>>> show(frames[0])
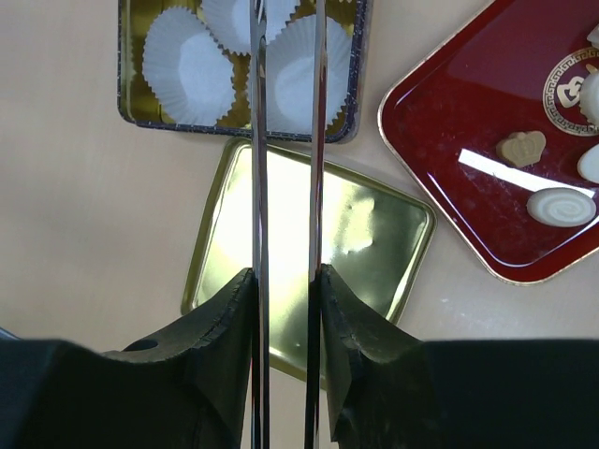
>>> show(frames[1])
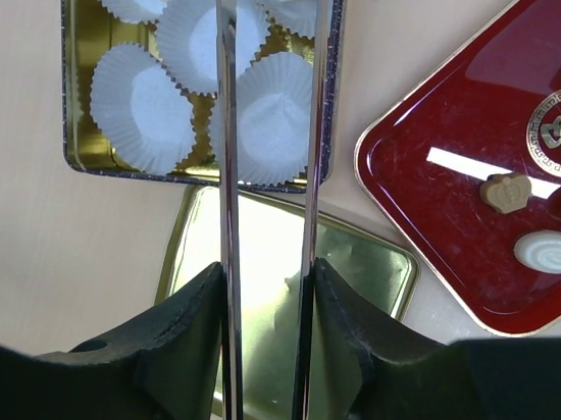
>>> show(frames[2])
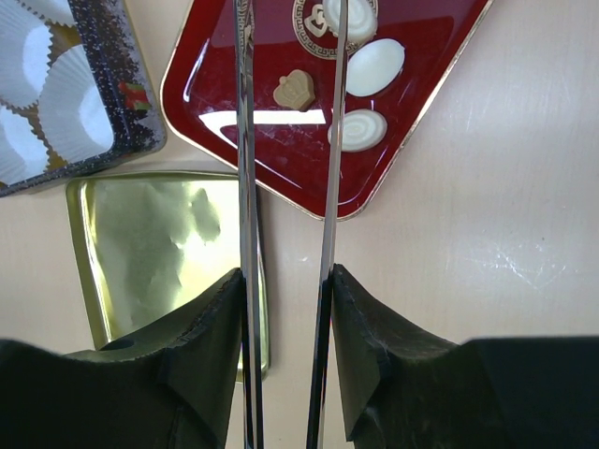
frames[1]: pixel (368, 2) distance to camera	10.2in
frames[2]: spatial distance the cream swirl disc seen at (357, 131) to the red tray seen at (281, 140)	2.3in
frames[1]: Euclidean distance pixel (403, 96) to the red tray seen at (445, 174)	2.3in
